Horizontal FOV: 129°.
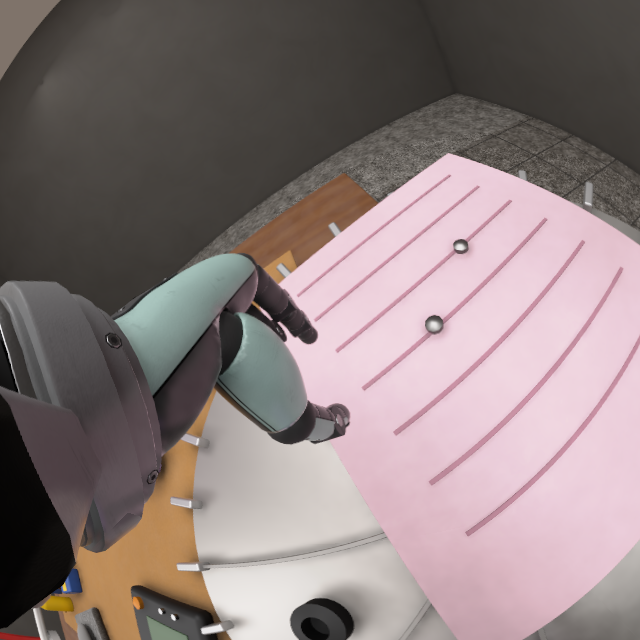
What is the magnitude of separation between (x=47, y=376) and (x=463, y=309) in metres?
0.317

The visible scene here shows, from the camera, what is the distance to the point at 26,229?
1.618 metres

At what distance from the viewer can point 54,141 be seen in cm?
126.9

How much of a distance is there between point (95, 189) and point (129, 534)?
2610mm

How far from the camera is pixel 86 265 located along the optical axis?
2208mm

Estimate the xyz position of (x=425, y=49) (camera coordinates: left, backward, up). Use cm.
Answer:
(-95.2, -161.2, 244.2)

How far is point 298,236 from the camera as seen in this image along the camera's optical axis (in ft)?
1.863

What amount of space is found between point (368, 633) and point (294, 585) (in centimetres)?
11.0

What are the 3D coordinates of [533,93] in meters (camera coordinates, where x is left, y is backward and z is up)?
(-1.556, -1.175, 1.651)

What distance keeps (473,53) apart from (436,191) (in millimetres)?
2465

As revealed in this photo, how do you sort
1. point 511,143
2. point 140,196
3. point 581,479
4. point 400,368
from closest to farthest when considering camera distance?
1. point 581,479
2. point 400,368
3. point 511,143
4. point 140,196

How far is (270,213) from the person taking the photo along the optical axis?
226.1 centimetres

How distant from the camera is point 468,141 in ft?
5.106

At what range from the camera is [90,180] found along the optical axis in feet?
5.507

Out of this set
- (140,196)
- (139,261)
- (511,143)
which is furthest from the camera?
(139,261)

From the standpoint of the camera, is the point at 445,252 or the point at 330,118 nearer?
the point at 445,252

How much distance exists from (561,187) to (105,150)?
10.482ft

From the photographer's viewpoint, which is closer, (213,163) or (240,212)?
(213,163)

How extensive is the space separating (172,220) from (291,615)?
2.773 m

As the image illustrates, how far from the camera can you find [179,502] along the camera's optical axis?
346 millimetres

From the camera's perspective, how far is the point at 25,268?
73.08 inches

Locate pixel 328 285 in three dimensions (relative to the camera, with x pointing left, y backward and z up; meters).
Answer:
(-0.012, -0.394, 0.048)

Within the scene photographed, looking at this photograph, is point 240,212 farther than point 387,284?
Yes
